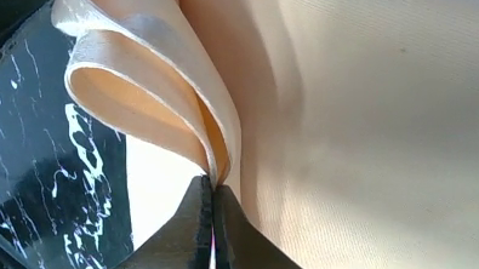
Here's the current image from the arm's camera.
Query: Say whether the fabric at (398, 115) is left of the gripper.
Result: No
